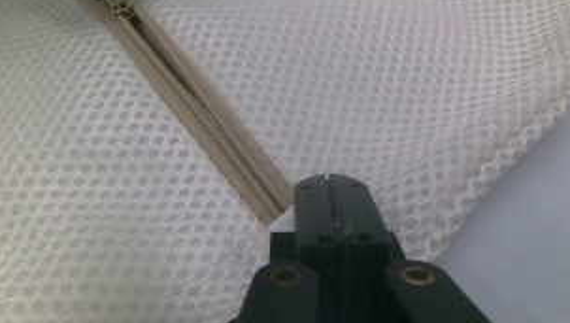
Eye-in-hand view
Operator: Compute the depth of pixel (444, 197) in camera coordinates.
1: 20.4 centimetres 2: 4.3 centimetres 3: 9.4 centimetres
Robot: 3
Operator: How far from the camera would you say pixel (34, 10) is?
1: 22.2 centimetres 2: 33.4 centimetres 3: 14.7 centimetres 4: 9.8 centimetres
Robot: 3
Operator: Would you say pixel (110, 221) or pixel (519, 78) is farther from the camera?
1: pixel (110, 221) 2: pixel (519, 78)
Robot: 2
